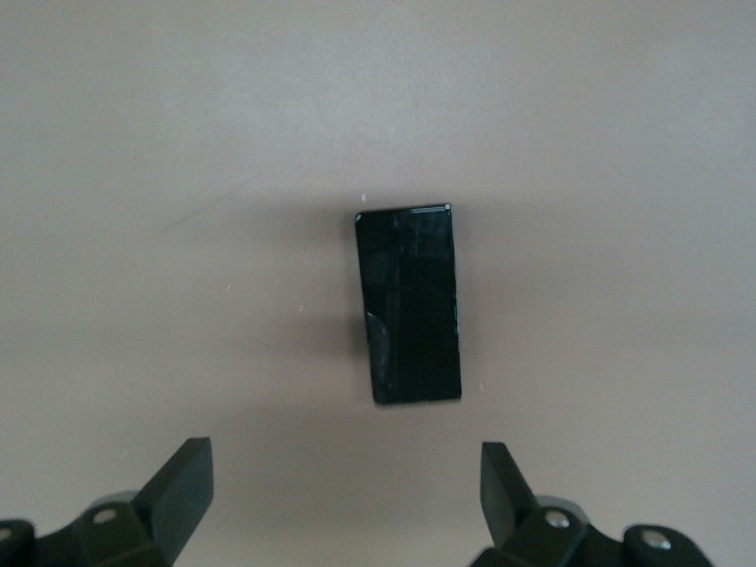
Input: Does a 14 cm opening suffice to grasp the black phone across its width?
Output: Yes.
